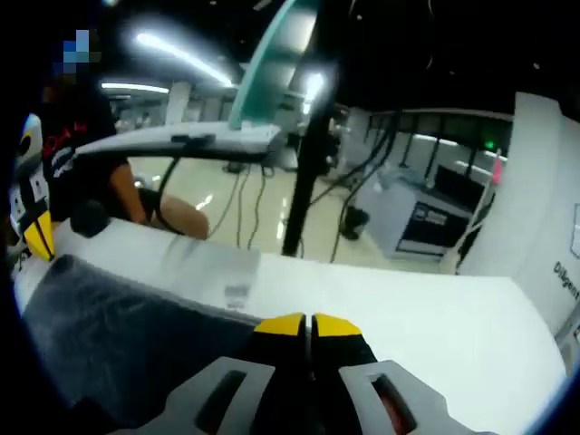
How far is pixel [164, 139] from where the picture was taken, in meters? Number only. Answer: 0.120
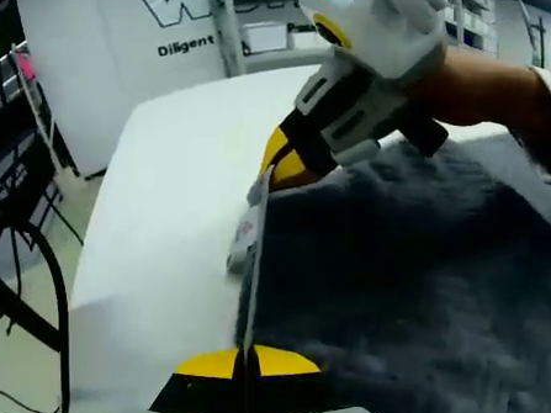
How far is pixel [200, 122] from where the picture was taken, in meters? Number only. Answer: 0.480
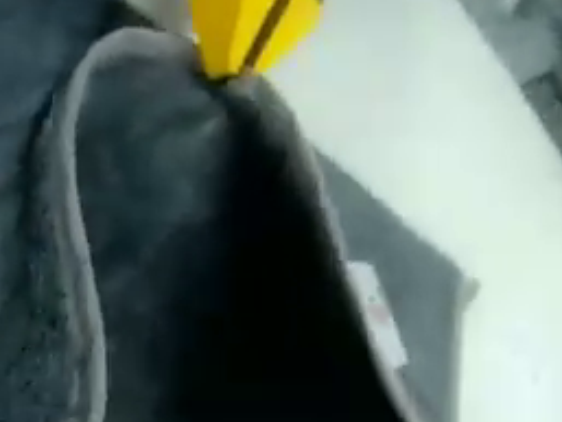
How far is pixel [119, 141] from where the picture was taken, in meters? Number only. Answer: 0.136
